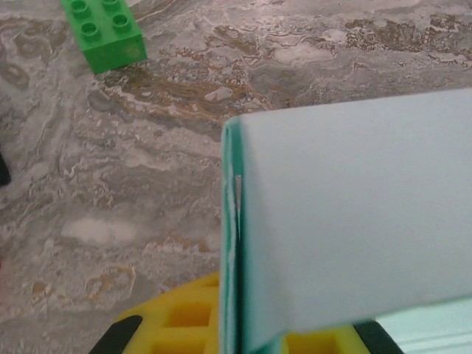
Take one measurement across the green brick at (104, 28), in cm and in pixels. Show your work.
Real size ≈ 3.2 cm
Edges: (76, 40), (133, 17)
Size in pixels = √((133 − 76)² + (40 − 17)²) = 61 px
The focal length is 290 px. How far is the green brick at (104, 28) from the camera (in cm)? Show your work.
Distance = focal length × real size ÷ size in pixels = 290 × 3.2 ÷ 61 = 15.2 cm
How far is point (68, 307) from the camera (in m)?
0.126
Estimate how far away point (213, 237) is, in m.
0.143
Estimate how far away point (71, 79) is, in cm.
16.0
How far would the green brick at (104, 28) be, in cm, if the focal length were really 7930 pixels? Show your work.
Distance = focal length × real size ÷ size in pixels = 7930 × 3.2 ÷ 61 = 416.0 cm
